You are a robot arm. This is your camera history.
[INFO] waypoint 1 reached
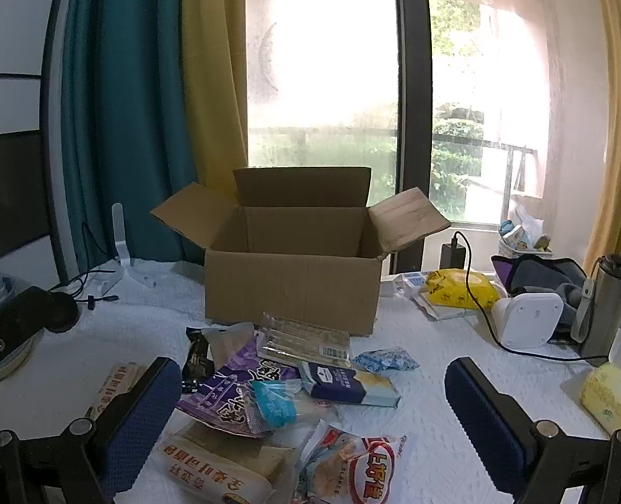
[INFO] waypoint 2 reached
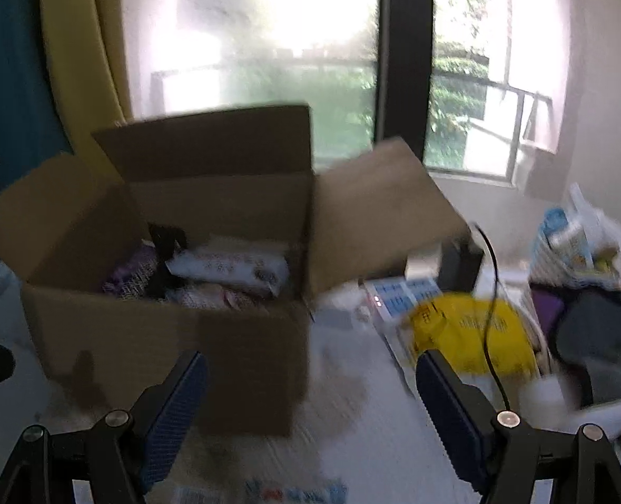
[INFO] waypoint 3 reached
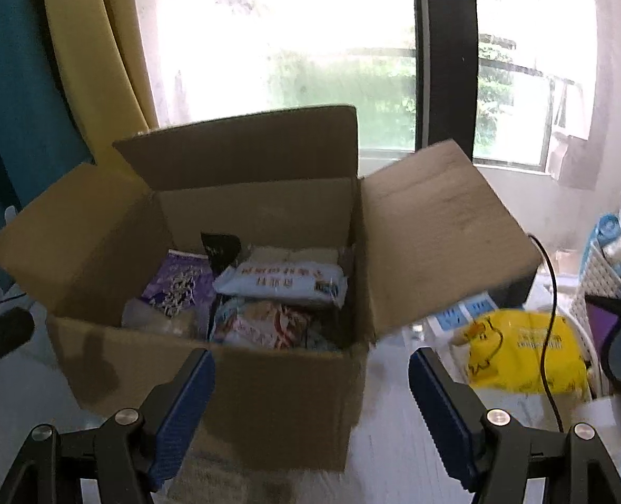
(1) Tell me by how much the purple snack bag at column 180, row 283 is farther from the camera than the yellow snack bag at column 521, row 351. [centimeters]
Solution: 14.1
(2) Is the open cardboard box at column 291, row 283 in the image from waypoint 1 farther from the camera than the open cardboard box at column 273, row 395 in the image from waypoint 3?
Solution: Yes
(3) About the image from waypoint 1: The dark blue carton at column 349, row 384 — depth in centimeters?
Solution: 32.9
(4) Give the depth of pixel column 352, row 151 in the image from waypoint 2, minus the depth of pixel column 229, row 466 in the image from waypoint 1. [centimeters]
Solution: 25.9
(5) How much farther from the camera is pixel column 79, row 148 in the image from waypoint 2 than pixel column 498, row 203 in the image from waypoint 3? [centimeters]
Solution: 14.8
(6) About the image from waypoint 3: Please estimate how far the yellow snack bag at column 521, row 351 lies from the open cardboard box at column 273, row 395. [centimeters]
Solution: 20.7
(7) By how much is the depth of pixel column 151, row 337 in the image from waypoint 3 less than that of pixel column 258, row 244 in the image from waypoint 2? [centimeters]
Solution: 19.3
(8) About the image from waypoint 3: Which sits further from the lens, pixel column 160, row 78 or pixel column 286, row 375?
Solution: pixel column 160, row 78
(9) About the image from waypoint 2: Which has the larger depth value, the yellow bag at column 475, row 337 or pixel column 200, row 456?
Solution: yellow bag at column 475, row 337
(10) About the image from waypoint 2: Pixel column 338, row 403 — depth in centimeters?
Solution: 27.4
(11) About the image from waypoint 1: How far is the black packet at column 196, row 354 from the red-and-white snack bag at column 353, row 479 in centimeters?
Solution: 26.8
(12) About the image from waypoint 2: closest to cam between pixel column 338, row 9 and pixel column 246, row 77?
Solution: pixel column 338, row 9
